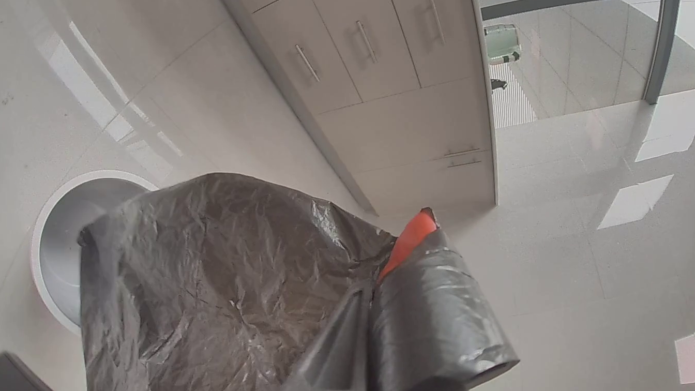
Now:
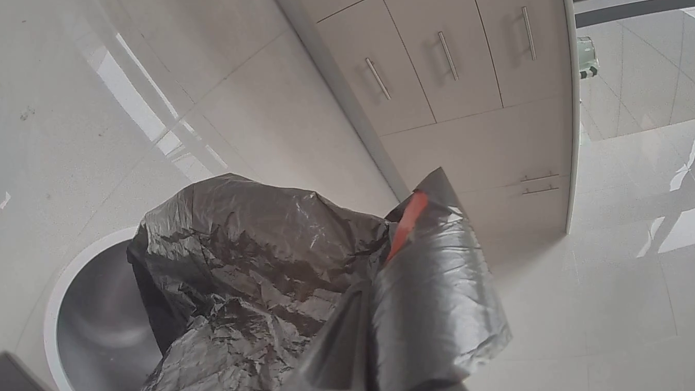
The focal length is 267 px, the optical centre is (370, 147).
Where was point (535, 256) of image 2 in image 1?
[467, 225]
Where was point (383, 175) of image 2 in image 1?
[322, 152]
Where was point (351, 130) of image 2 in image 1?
[289, 110]
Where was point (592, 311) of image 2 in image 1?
[520, 274]
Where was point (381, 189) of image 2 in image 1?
[320, 165]
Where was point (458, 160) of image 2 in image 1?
[386, 136]
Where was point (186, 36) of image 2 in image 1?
[135, 30]
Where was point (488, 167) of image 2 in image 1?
[414, 142]
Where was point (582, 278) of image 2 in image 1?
[510, 245]
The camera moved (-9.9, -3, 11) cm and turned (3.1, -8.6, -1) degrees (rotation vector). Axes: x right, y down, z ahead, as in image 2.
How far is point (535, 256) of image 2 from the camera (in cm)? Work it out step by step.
In image 1: (467, 225)
Lens distortion: too large to triangulate
Depth by eye ≈ 108.1 cm
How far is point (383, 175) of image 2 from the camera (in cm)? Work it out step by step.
In image 1: (322, 152)
Lens distortion: small
Without the rotation = (322, 152) rotated by (-3.1, 8.6, 1) degrees = (362, 166)
Parallax in x = 362 − 383 = -21 px
Pixels from centre = 362 − 370 = -8 px
Depth = (focal length × move right − pixels from centre × move ahead) / parallax = (267 × (-9.9) − (-8) × 11) / (-21) = (-2643.3 − (-88)) / (-21) = -2555.3 / (-21) = 121.7 cm
